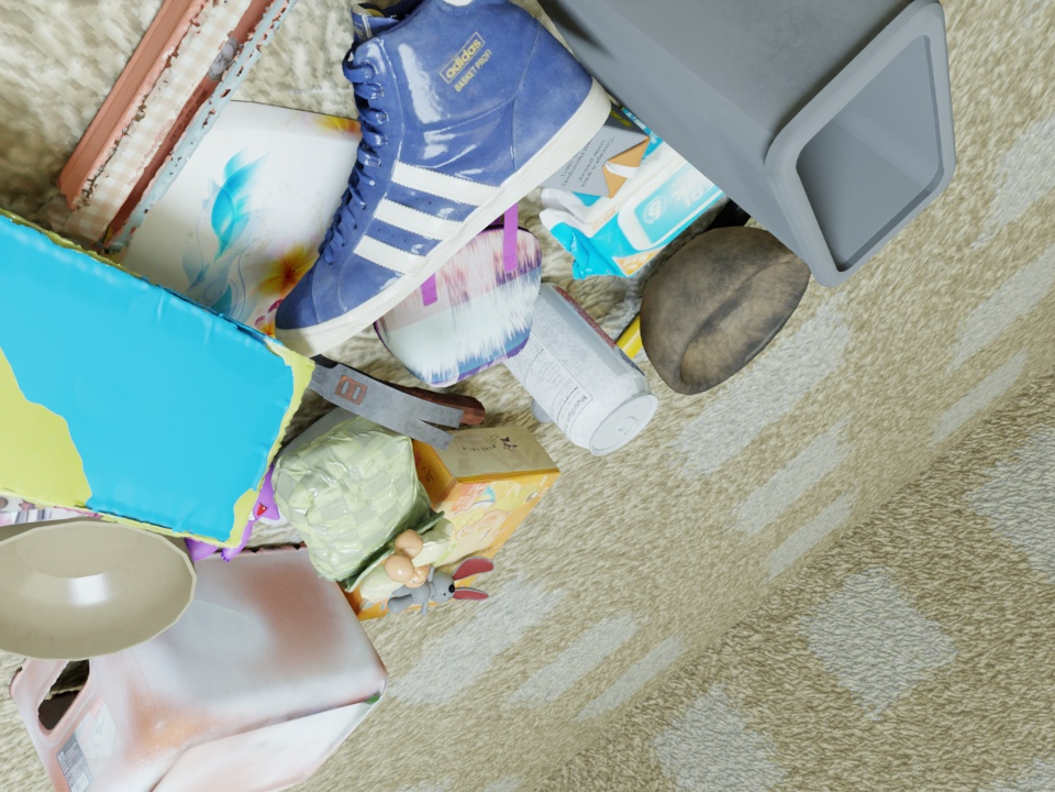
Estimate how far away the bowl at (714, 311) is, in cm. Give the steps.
Edges: (654, 369), (781, 242)
Real size across the view ~ 16.1 cm
Apparent size = sqrt((781 - 654)**2 + (369 - 242)**2) = 180 px
Focal length ~ 1010 px
Depth = focal length * real size / apparent size = 1010 * 16.1 / 180 = 90.3 cm
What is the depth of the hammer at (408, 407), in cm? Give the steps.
Edges: (310, 377), (478, 423)
Real size across the view ~ 12.8 cm
Apparent size = sqrt((478 - 310)**2 + (423 - 377)**2) = 174 px
Depth = focal length * real size / apparent size = 1010 * 12.8 / 174 = 74.3 cm
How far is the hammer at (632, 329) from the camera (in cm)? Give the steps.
Edges: (744, 211), (540, 421)
Real size across the view ~ 27.7 cm
Apparent size = sqrt((744 - 540)**2 + (421 - 211)**2) = 293 px
Depth = focal length * real size / apparent size = 1010 * 27.7 / 293 = 95.5 cm
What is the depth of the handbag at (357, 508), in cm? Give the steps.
Edges: (307, 429), (392, 552)
Real size across the view ~ 11.3 cm
Apparent size = sqrt((392 - 307)**2 + (552 - 429)**2) = 150 px
Depth = focal length * real size / apparent size = 1010 * 11.3 / 150 = 76.1 cm
